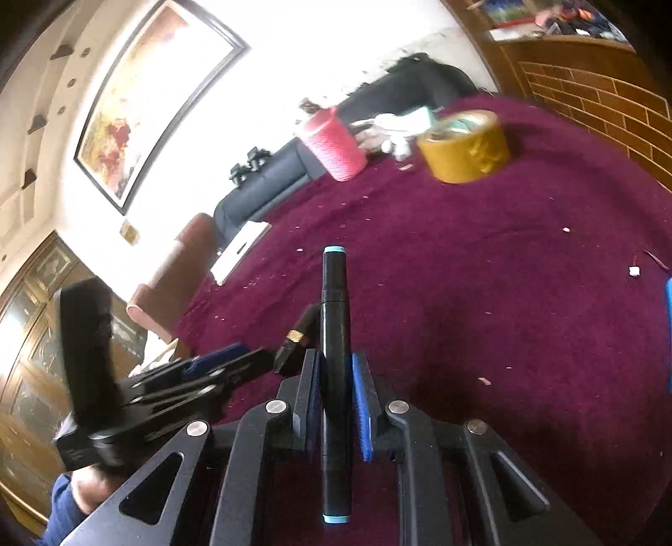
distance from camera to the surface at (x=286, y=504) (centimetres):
14
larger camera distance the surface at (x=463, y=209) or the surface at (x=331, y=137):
surface at (x=331, y=137)
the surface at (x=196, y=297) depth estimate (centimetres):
66
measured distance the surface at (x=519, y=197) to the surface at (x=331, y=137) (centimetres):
35
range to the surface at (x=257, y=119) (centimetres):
139
